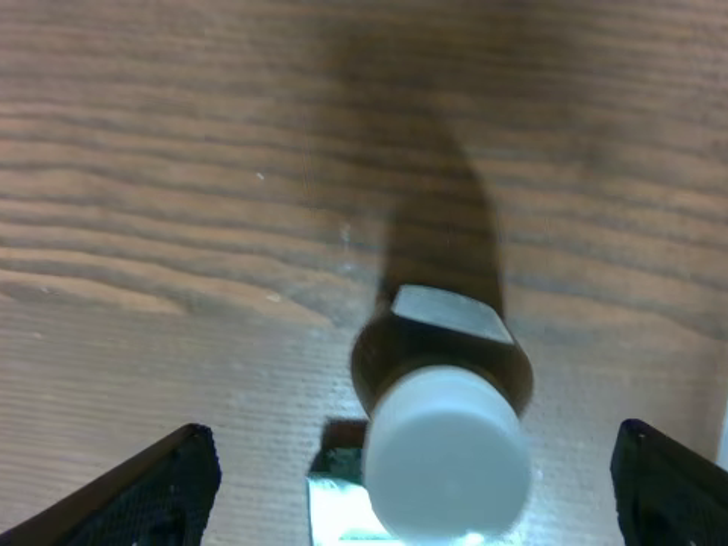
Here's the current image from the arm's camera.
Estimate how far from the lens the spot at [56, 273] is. 21.0 centimeters
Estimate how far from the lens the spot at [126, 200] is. 20.2 centimeters
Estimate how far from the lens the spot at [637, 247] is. 17.8 centimeters
